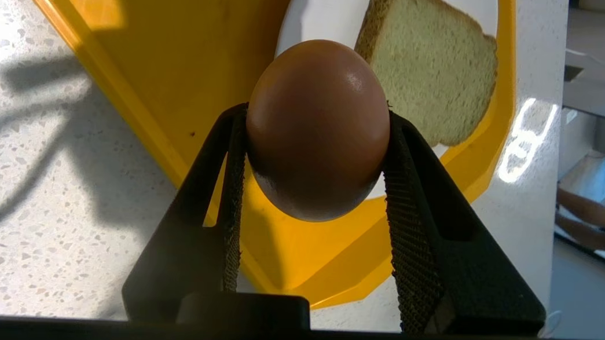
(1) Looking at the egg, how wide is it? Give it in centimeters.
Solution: It measures about 4.1 centimeters.
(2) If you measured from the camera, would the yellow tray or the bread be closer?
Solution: The yellow tray.
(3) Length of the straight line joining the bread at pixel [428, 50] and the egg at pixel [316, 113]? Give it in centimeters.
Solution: About 19.0 centimeters apart.
